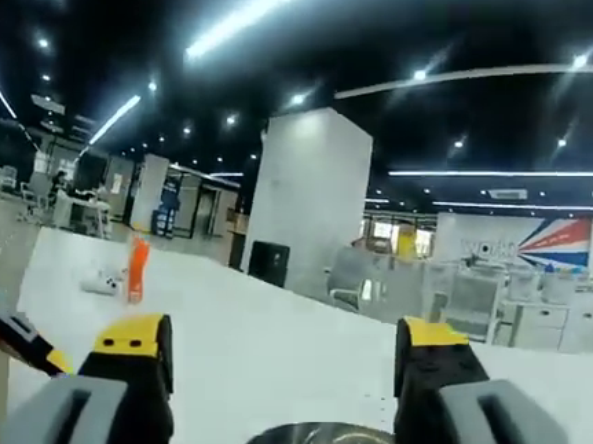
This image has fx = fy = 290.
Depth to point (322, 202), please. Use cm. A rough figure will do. 327
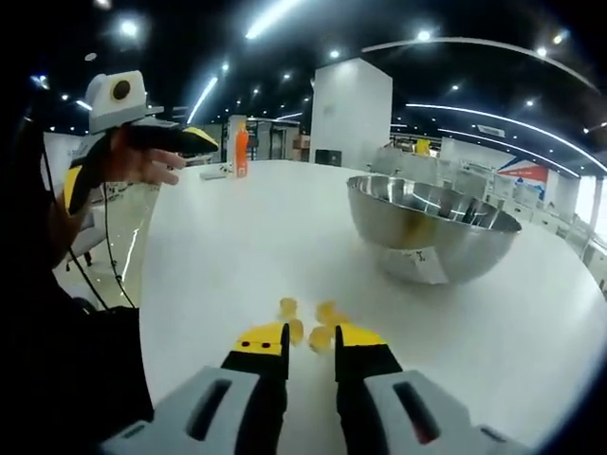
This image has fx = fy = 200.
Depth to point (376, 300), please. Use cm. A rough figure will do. 16
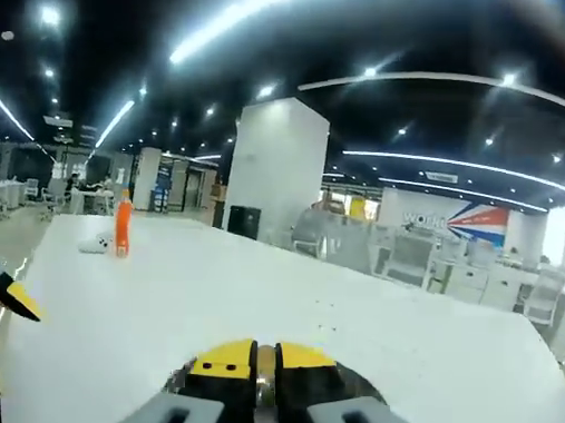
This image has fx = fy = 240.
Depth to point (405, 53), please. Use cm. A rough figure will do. 192
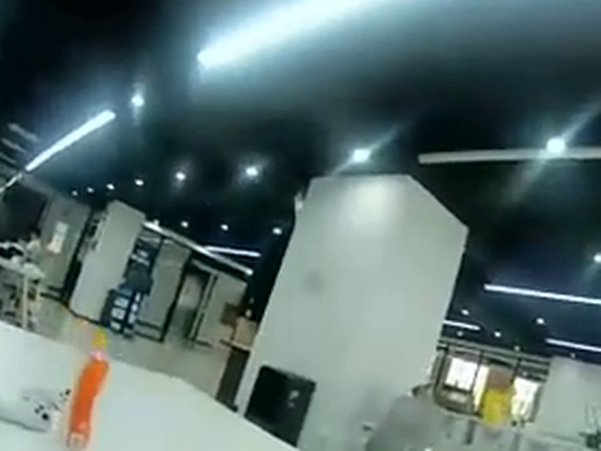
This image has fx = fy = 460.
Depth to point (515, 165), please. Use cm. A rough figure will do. 314
